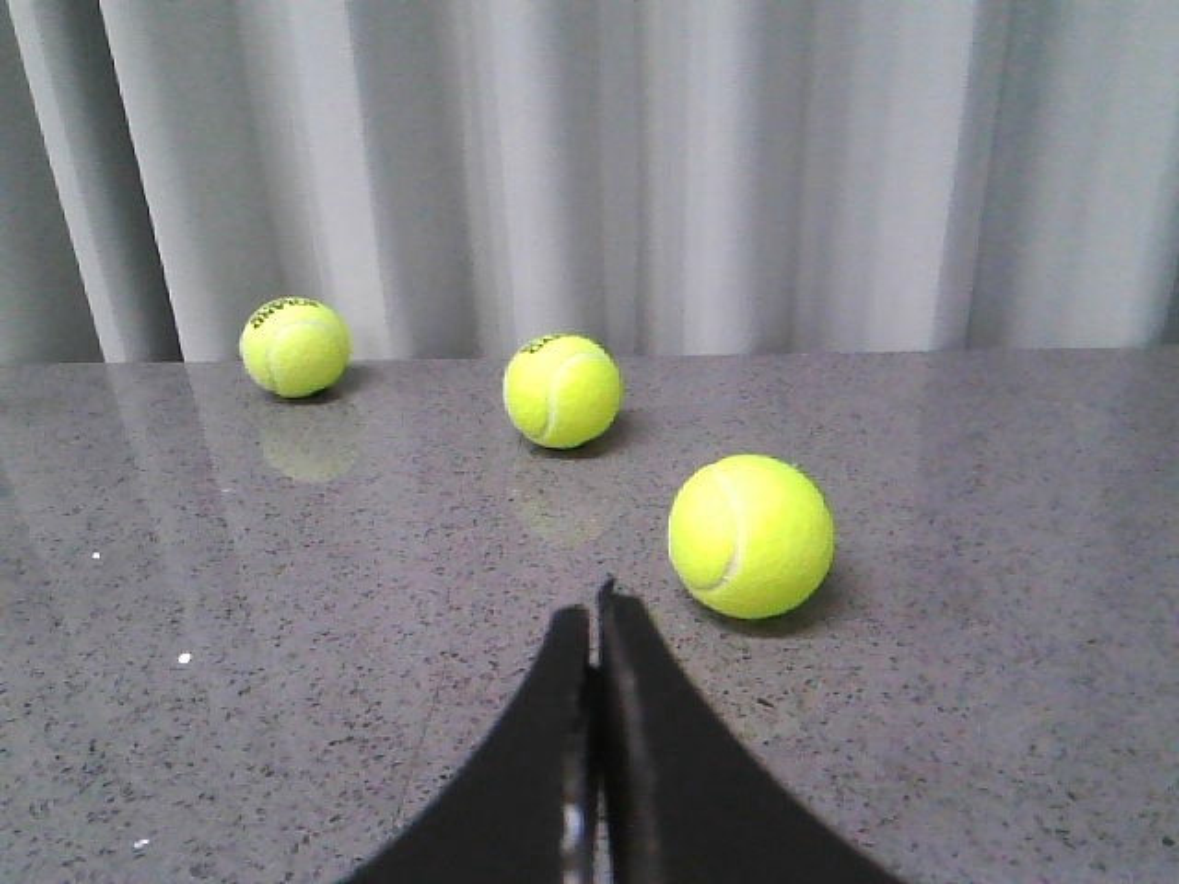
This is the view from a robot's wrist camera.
Quick check: width of the yellow ball located at x=562, y=382, in m? 0.067 m
need width of the tennis ball located at x=750, y=525
Use m. 0.065 m
For the yellow ball located at x=562, y=382 and the tennis ball located at x=750, y=525, which is farther from the camera? the yellow ball
